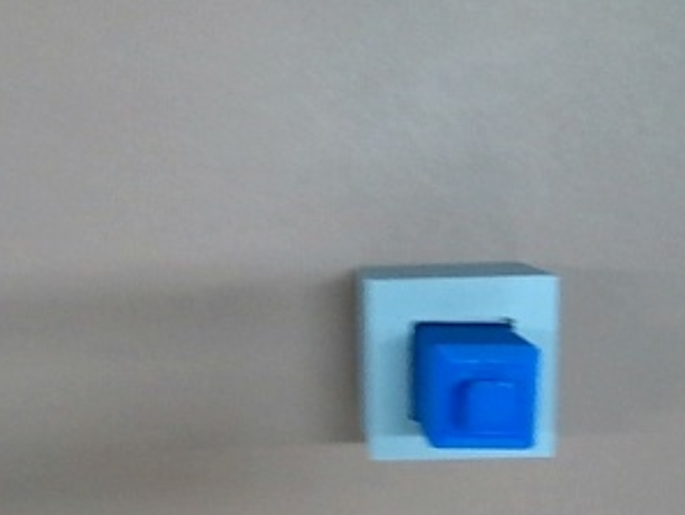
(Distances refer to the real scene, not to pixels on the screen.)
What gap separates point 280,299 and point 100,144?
132mm

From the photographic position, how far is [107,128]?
494 mm

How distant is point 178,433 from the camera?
50.8cm

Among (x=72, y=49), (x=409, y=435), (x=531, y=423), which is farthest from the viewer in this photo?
(x=72, y=49)

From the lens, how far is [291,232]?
503mm

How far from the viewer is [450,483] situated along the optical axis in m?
0.517

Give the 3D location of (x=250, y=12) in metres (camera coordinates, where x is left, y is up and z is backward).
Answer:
(0.051, 0.131, -0.493)

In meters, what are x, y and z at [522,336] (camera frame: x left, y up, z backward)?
(-0.086, -0.039, -0.436)

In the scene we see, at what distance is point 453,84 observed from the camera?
50.2cm

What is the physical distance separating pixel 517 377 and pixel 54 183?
27.7cm

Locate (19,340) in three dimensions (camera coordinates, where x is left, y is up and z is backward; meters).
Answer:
(0.187, -0.048, -0.500)

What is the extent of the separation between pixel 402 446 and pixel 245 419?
111mm

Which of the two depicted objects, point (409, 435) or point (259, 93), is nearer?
point (409, 435)

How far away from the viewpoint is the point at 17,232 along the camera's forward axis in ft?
1.626

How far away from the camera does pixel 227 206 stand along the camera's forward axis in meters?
0.500

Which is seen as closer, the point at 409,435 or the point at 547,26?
the point at 409,435

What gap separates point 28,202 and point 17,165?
2.1 cm

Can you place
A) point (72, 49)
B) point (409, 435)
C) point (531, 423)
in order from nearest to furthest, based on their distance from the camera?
point (531, 423) < point (409, 435) < point (72, 49)

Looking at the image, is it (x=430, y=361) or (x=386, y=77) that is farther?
(x=386, y=77)

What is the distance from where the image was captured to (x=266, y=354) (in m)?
0.507

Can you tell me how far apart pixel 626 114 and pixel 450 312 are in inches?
6.45

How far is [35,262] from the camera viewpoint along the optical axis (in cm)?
49.7

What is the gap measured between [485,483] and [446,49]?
24.6 cm
